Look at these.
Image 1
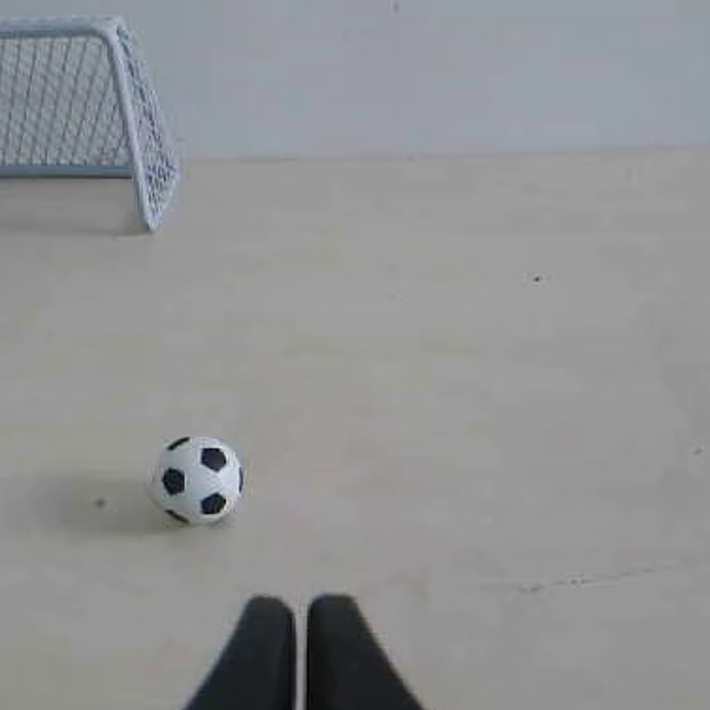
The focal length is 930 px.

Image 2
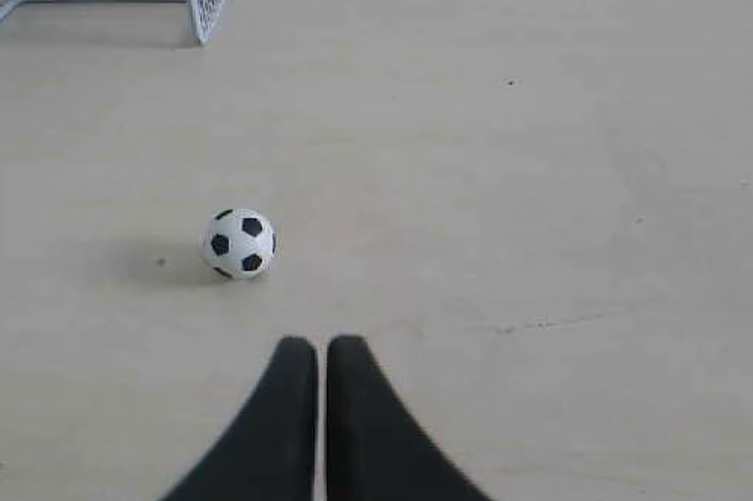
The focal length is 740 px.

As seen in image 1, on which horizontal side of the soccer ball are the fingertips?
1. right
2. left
1
